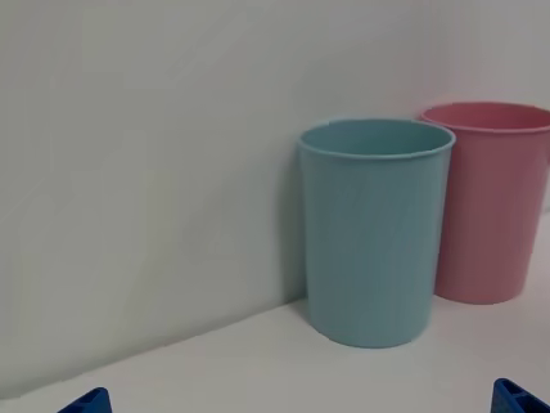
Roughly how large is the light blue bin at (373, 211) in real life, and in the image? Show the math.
Actual size ~ 26.6 cm
Edges: (377, 119), (377, 346)
Size in pixels = 346 - 119 = 227 px
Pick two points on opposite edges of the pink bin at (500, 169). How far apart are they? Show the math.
Actual size ~ 26.5 cm
Edges: (490, 103), (490, 302)
Size in pixels = 302 - 103 = 199 px
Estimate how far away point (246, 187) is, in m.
0.572
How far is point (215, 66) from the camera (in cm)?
50.5
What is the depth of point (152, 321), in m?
0.576
